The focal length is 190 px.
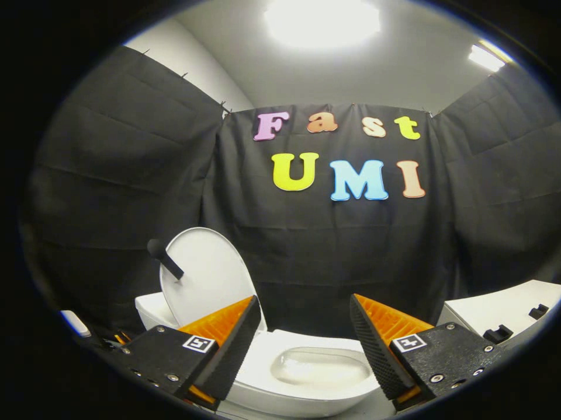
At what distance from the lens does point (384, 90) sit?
1.733 metres

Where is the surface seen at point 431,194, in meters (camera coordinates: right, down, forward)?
(0.924, -0.124, 0.916)

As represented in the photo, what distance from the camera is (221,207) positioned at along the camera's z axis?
1.227m

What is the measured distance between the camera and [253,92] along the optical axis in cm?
221.7

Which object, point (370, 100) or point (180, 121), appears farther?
point (370, 100)

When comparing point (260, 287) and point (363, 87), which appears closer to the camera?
point (260, 287)

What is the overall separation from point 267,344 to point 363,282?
2.255 feet

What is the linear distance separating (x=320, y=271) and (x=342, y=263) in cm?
13.5

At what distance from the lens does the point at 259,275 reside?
1.075m

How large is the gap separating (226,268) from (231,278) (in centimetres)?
3.9

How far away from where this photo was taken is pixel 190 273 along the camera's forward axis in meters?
0.399

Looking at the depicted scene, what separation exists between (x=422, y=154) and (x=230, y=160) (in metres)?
1.342

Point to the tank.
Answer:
(151, 309)

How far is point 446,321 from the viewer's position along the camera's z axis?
0.303m

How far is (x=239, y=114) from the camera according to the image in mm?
1450

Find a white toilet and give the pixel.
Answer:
[257, 385]

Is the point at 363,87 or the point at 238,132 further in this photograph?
the point at 363,87

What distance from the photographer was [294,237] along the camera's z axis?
3.559 ft

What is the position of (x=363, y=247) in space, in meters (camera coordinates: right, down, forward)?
(0.454, 0.236, 0.972)
